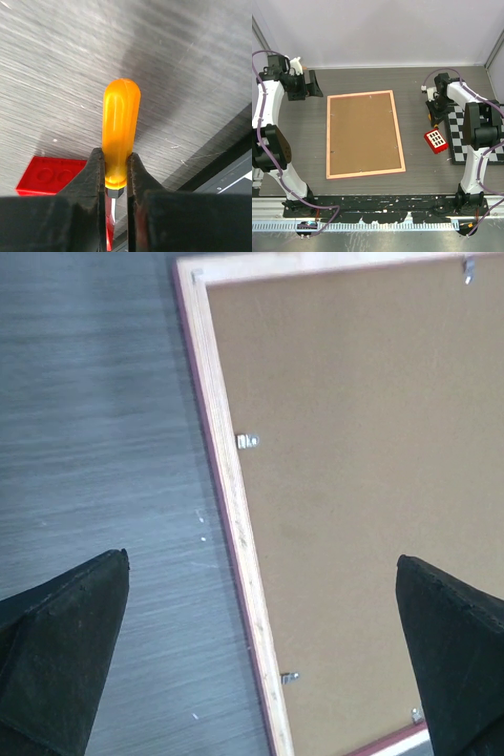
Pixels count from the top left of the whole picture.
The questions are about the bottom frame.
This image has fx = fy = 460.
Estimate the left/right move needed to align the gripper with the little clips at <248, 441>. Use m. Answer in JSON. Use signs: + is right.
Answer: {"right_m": -0.011}
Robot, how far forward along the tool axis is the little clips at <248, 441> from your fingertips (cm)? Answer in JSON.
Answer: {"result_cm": 15.4}
